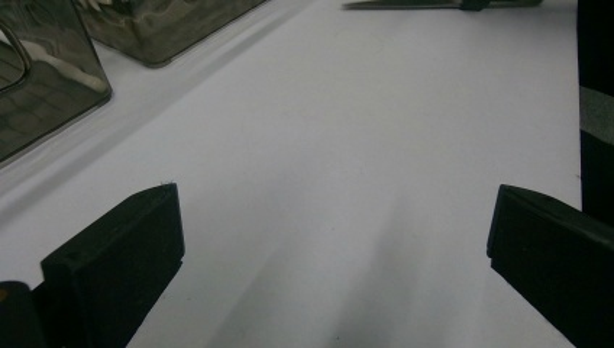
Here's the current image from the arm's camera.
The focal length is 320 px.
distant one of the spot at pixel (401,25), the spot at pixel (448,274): The spot at pixel (401,25).
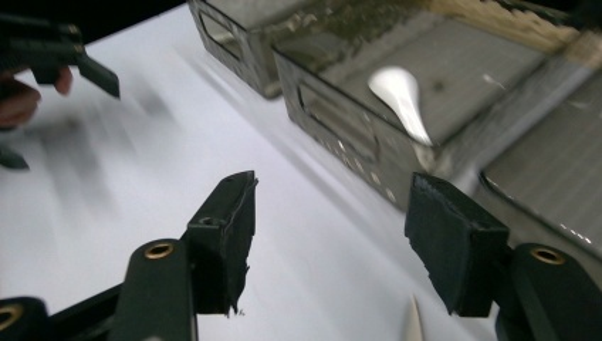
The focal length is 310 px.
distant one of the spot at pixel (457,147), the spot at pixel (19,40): The spot at pixel (19,40).
